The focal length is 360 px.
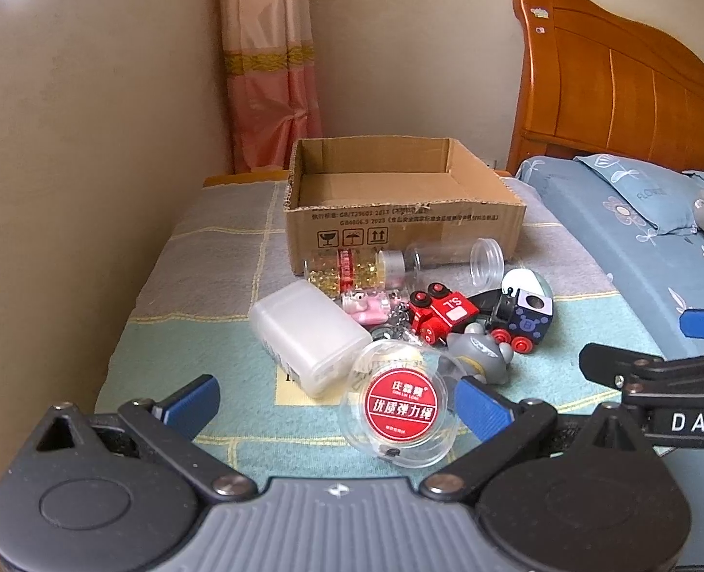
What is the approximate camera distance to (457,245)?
36.3cm

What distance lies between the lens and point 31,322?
0.762 ft

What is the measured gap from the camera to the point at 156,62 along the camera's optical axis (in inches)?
17.22

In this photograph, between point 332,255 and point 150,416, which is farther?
point 332,255

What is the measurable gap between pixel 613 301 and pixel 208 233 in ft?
1.652

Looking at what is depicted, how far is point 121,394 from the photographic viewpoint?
249 millimetres

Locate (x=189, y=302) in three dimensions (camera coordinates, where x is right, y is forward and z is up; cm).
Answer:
(-16.1, 33.3, -1.6)

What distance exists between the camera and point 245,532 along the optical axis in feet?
0.149

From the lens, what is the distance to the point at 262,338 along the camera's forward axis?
0.274 metres

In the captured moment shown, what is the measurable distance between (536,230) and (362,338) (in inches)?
13.32

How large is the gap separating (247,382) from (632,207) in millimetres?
1082

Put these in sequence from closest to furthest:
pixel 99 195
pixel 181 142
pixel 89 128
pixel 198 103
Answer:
1. pixel 89 128
2. pixel 99 195
3. pixel 181 142
4. pixel 198 103

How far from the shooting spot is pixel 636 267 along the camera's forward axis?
1.924 ft

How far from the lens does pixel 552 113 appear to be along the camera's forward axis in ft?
3.071

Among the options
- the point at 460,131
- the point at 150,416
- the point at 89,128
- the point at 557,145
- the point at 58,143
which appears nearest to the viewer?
the point at 150,416

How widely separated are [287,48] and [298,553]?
90.2 centimetres

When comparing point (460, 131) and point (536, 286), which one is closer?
point (536, 286)

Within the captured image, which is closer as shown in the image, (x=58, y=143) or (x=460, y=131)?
(x=58, y=143)

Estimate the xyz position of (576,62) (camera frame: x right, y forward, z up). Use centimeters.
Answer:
(74.9, 84.8, 74.0)

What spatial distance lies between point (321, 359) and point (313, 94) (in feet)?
2.874

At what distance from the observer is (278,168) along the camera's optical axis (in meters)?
0.864

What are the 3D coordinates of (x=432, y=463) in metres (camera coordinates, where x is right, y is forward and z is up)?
(0.051, 0.201, -0.110)

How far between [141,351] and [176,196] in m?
0.385
